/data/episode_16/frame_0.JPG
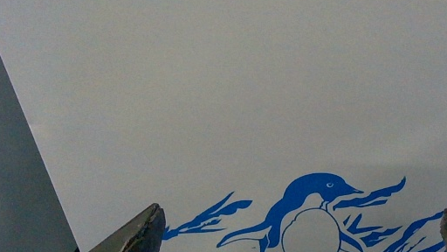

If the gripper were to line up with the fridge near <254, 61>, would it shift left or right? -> Left.
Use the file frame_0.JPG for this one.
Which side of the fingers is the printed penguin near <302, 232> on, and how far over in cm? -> Right by 1.3 cm.
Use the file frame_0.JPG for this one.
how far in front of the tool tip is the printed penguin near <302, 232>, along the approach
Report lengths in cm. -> 10.1 cm.
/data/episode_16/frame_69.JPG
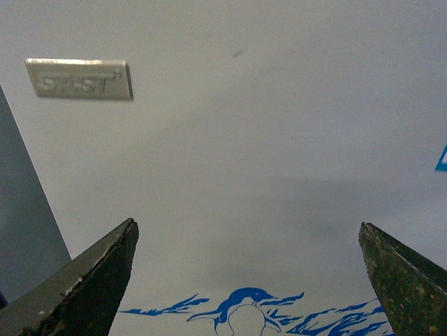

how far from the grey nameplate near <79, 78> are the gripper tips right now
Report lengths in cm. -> 16.1 cm.
